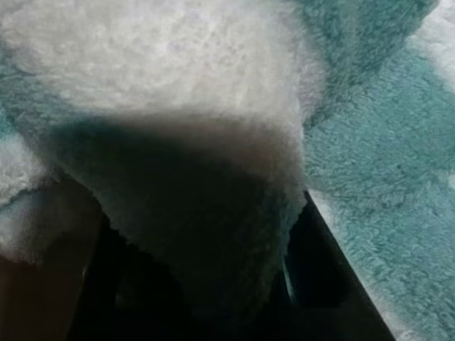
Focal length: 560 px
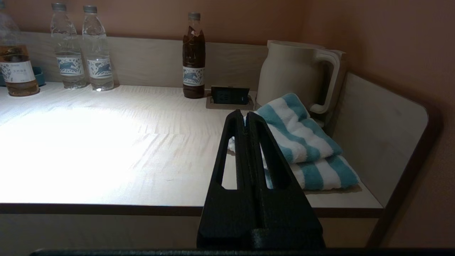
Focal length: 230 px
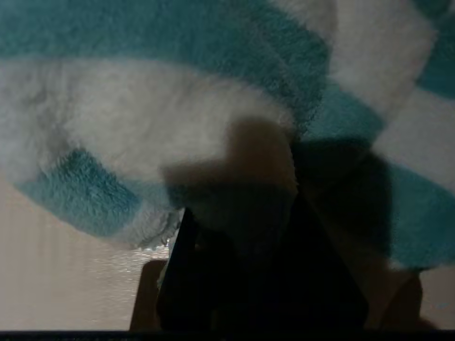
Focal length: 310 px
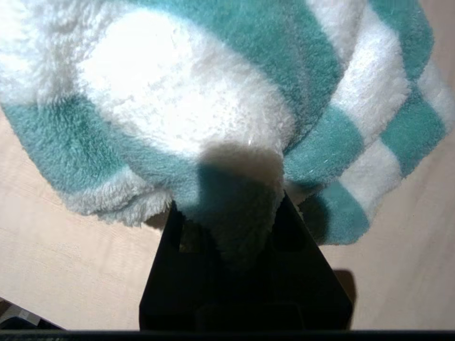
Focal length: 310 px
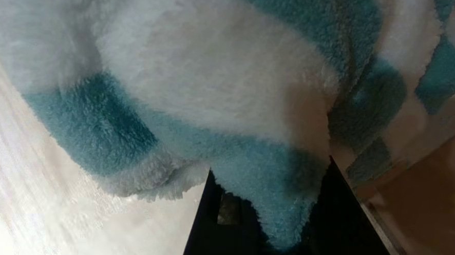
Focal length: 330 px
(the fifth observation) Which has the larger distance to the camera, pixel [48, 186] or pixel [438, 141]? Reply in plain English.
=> It would be pixel [48, 186].
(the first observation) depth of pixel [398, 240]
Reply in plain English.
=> It's 133 mm away.
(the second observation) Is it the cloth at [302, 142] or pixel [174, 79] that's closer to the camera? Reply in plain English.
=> Should be the cloth at [302, 142].
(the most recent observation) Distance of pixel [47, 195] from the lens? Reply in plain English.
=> About 232 mm from the camera.
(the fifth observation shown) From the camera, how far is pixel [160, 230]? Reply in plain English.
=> About 219 mm from the camera.
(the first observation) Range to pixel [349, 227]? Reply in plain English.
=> The camera is 133 mm from pixel [349, 227].
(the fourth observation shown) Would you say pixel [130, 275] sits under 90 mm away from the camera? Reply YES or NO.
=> NO
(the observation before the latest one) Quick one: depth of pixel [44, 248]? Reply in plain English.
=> Around 191 mm.
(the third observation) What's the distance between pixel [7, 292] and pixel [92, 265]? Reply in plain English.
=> Straight line: 36 mm.
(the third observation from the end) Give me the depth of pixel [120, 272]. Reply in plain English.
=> About 125 mm.
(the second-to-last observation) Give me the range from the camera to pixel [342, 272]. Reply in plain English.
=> The depth is 194 mm.
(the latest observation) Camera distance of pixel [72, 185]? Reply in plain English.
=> Roughly 231 mm from the viewpoint.
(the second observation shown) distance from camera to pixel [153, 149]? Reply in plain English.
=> 429 mm or so.
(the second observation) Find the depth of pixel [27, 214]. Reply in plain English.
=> The camera is 303 mm from pixel [27, 214].
